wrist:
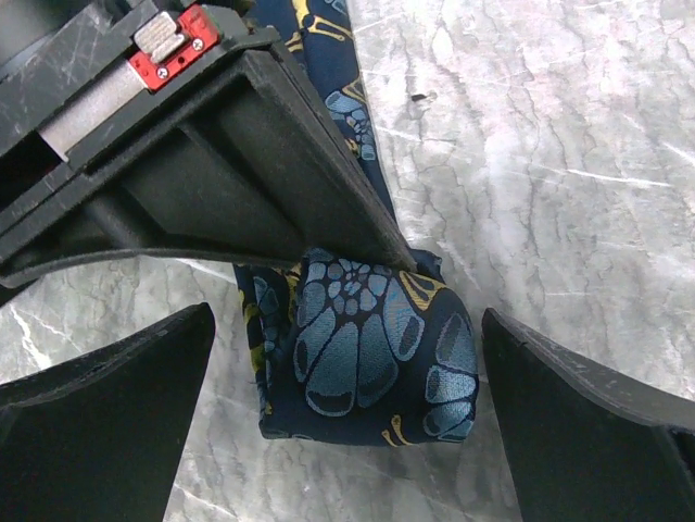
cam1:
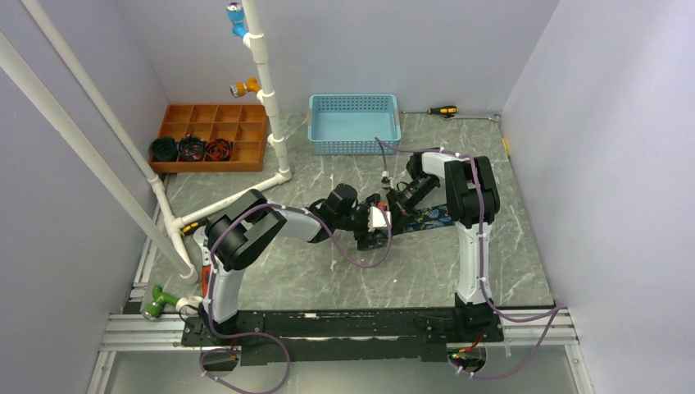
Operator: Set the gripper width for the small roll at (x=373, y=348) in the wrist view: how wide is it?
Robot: 2.0 inches
